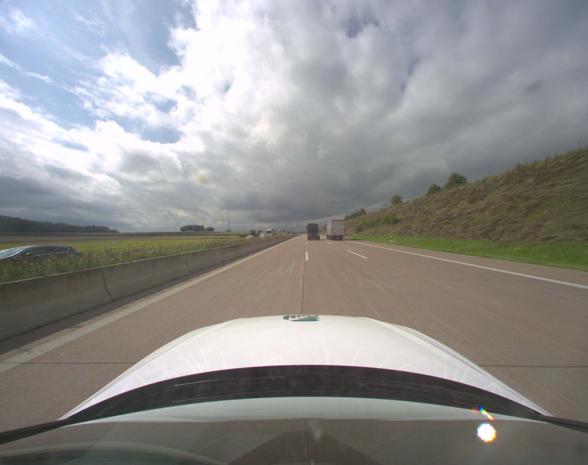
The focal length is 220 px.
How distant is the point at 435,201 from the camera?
40367 millimetres

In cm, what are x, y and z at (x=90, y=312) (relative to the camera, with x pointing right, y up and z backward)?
(-416, -161, -441)

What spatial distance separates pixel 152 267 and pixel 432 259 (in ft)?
41.4

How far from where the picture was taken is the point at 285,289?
596cm

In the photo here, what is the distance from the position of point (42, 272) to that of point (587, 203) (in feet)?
85.8

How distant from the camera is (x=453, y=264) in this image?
394 inches

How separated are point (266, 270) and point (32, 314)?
6228mm

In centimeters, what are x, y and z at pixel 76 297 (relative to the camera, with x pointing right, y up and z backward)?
(-450, -133, -447)

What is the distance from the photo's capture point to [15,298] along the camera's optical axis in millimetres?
3566

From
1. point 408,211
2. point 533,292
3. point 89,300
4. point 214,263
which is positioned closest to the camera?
point 89,300

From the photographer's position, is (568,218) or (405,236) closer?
(568,218)

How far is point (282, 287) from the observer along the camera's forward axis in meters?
6.18

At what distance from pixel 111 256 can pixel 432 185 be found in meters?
64.4

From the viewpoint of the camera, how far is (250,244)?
1849cm

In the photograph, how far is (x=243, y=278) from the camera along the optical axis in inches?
293

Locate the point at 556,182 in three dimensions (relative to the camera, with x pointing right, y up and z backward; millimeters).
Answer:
(22609, 4227, -19261)

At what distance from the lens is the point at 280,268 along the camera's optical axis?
9.36m

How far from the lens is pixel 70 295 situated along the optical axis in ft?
14.3

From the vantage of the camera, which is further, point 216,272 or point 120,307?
point 216,272

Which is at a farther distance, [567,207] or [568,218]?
[567,207]

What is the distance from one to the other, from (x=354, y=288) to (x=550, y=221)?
18809 millimetres

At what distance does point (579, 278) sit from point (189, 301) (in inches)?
447

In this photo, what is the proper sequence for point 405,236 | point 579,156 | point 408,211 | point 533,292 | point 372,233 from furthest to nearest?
point 372,233 > point 408,211 > point 405,236 > point 579,156 > point 533,292
